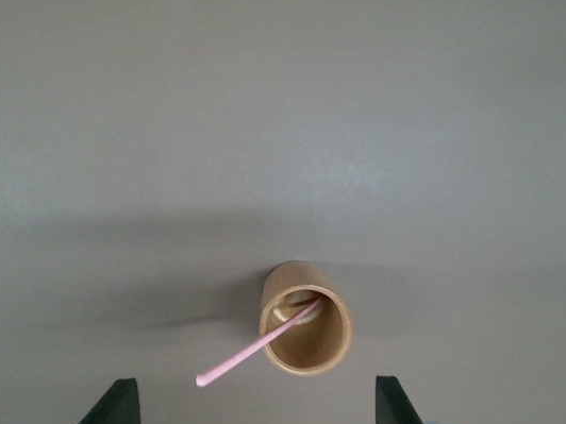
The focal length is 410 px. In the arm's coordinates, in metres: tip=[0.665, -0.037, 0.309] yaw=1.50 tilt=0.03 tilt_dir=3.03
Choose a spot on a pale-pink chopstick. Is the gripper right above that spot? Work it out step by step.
Pale-pink chopstick: pixel (212, 374)
Where the gripper would land: (272, 267)
Gap right in the image ~ -0.041 m
Gap up in the image ~ -0.049 m
Image right, in the arm's axes = (cos(yaw), sin(yaw)) = (cos(1.50), sin(1.50)) = (0.071, 0.997)
Image up, in the arm's axes = (-sin(yaw), cos(yaw)) = (-0.997, 0.071)
Move = gap right * image right + gap up * image up = -0.041 * (0.071, 0.997) + (-0.049) * (-0.997, 0.071) = (0.046, -0.044) m
New position = tip + move = (0.665, -0.037) + (0.046, -0.044) = (0.711, -0.081) m
Length of the move = sqrt(0.046**2 + (-0.044)**2) = 0.064 m
Lined up (within 0.02 m)? 0.064 >= 0.02, so no
